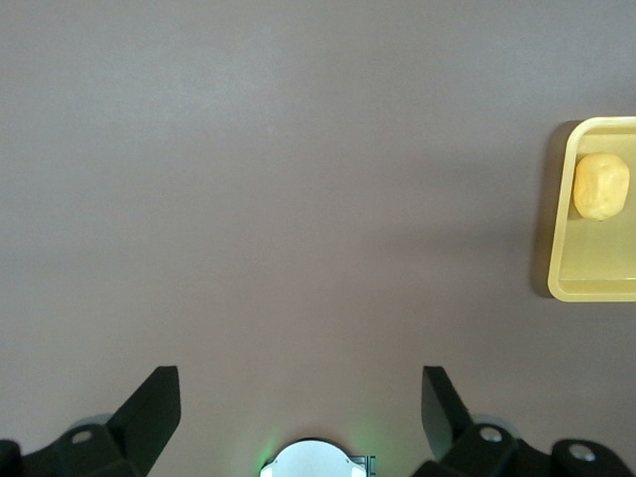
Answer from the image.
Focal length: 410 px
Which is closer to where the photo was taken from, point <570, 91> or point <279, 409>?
Going with point <570, 91>.
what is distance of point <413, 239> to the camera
That's 0.615 m.
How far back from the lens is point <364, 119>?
It's 0.571 m away.
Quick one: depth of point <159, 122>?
I'd estimate 0.594 m.
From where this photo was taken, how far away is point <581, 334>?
It's 0.639 m away.
